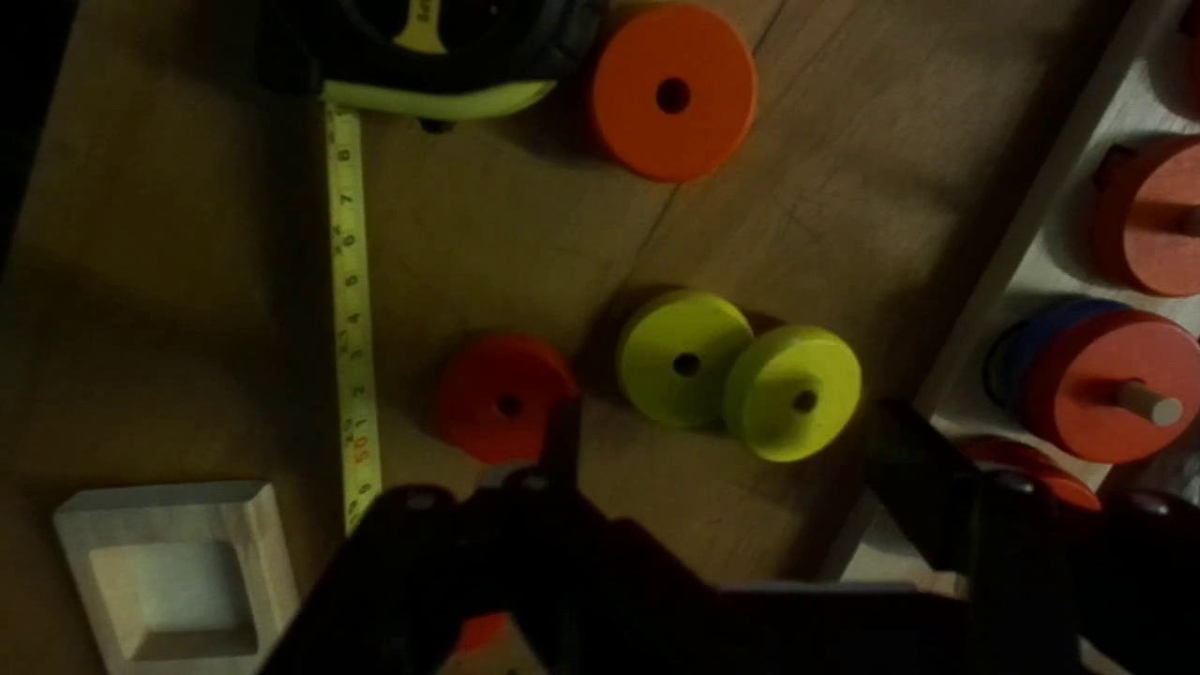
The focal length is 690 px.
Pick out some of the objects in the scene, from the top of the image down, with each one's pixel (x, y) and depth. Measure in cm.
- tape measure: [432, 60], 13.5 cm
- orange wooden disc: [674, 89], 15.2 cm
- wooden peg board: [1141, 90], 15.8 cm
- orange wooden disc: [1146, 222], 15.5 cm
- tape measure: [352, 307], 17.3 cm
- yellow wooden disc: [676, 354], 17.8 cm
- blue wooden disc: [1008, 367], 17.2 cm
- red wooden disc: [1072, 388], 15.7 cm
- yellow wooden disc: [793, 390], 17.0 cm
- red wooden disc: [496, 397], 18.3 cm
- wooden peg board: [188, 578], 20.6 cm

